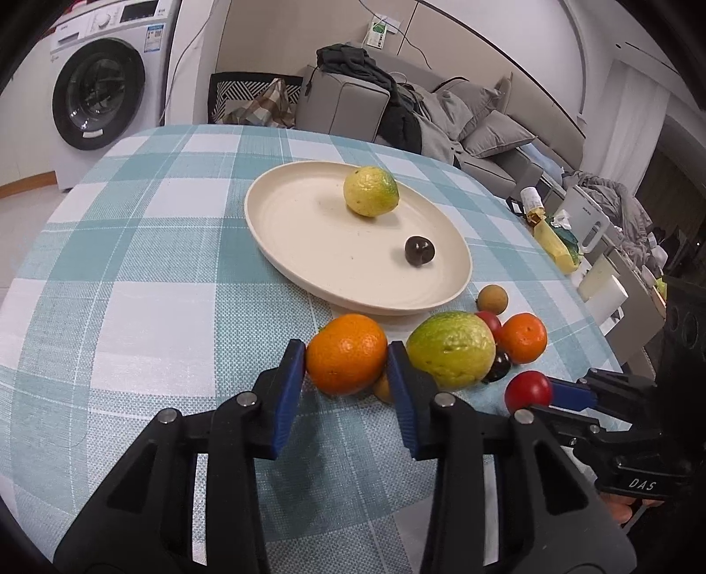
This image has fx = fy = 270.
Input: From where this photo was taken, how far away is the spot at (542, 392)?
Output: 11.2cm.
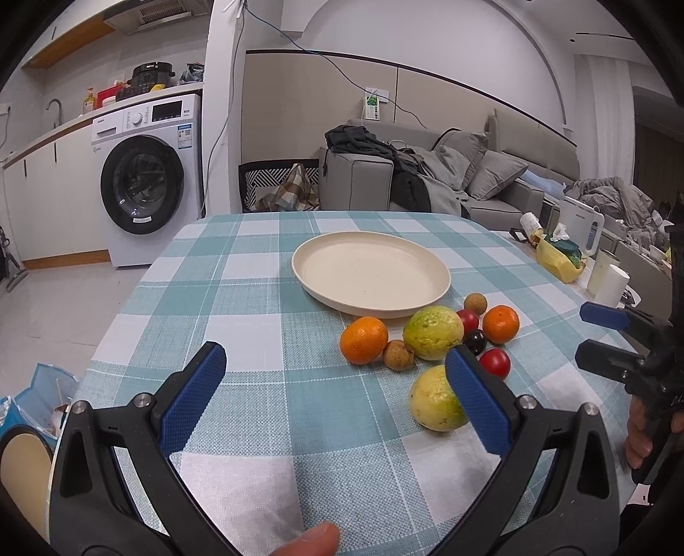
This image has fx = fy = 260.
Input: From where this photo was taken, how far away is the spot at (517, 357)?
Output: 21.3cm.
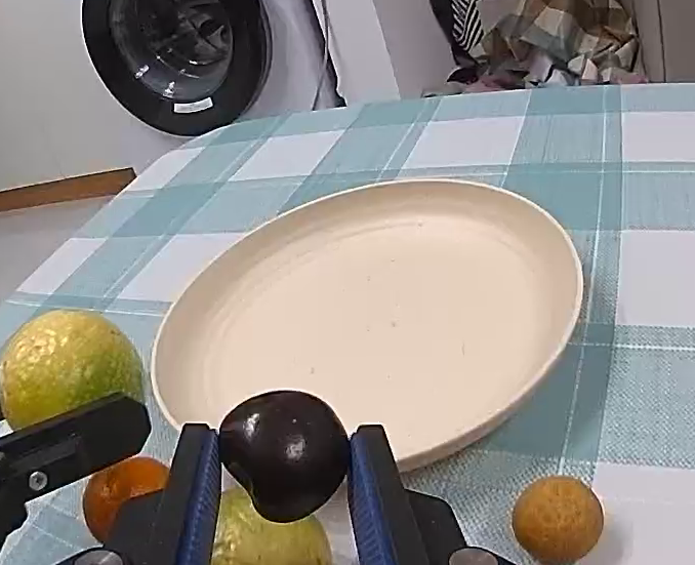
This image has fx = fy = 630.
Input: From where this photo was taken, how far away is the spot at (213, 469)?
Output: 10.7cm.
